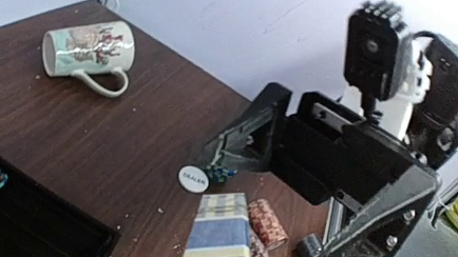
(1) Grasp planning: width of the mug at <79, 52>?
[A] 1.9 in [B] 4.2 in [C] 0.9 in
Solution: [B] 4.2 in
